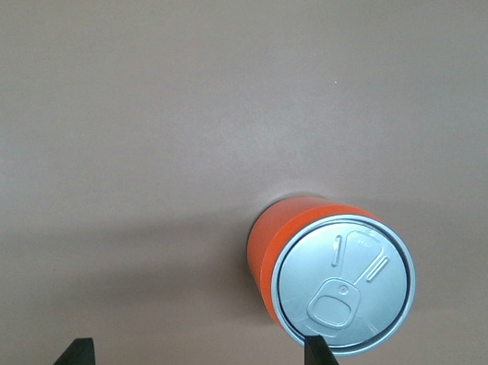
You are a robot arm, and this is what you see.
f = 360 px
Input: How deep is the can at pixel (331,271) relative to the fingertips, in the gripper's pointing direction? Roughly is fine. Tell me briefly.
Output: 23 centimetres.
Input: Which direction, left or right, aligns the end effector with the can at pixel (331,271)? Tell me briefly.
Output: Going by the photo, right.
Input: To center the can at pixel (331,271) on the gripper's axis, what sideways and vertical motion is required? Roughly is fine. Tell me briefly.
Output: Shift 13 centimetres right and 3 centimetres down.
